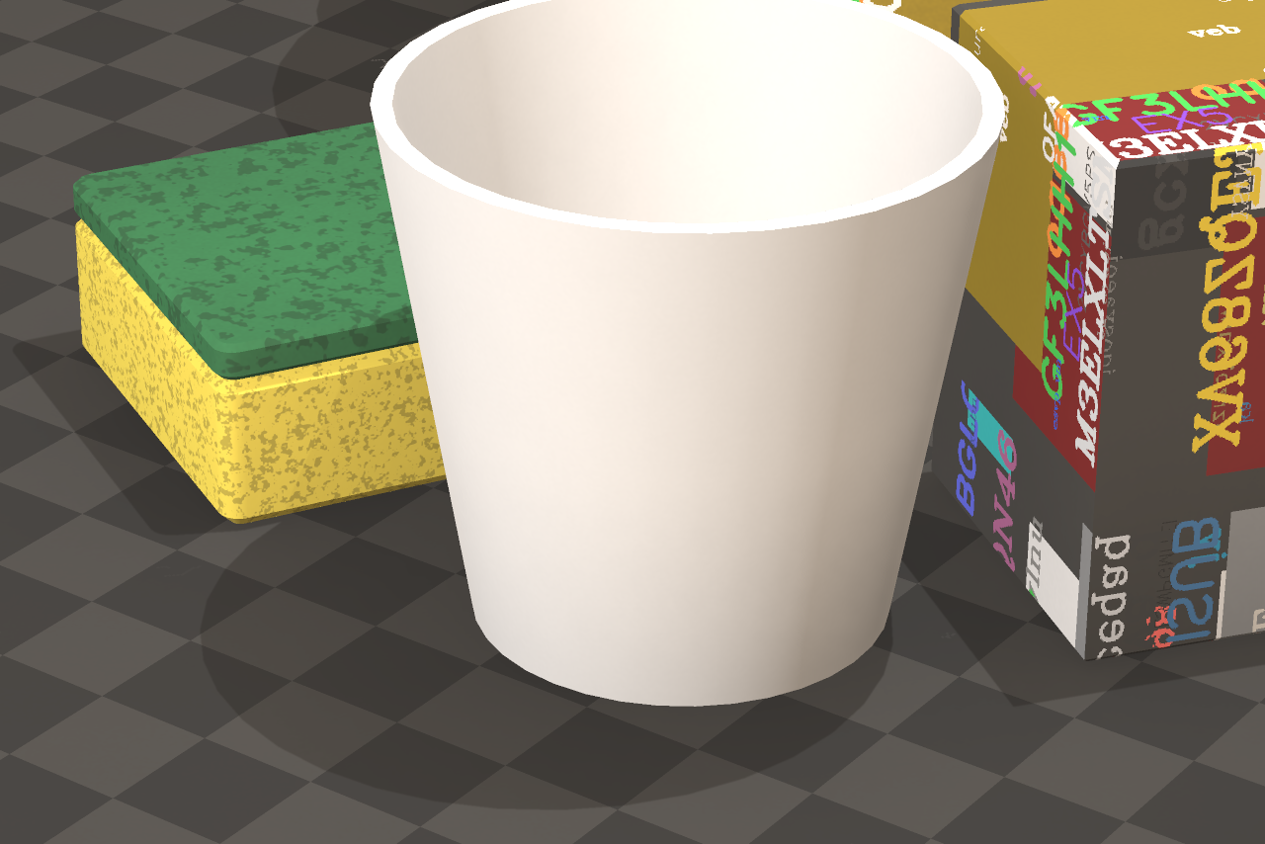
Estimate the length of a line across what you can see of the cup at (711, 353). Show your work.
Physical size ~ 7.3 cm
Endpoints: (421, 353), (949, 353)
Apparent size = 949 - 421 = 528 px
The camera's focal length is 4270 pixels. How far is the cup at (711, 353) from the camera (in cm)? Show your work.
Depth = focal length * physical size / apparent size = 4270 * 7.3 / 528 = 59.0 cm
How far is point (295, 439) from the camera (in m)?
0.64
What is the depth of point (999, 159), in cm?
61.2
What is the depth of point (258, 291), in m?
0.65
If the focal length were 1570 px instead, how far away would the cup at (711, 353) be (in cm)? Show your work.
Depth = focal length * physical size / apparent size = 1570 * 7.3 / 528 = 21.7 cm
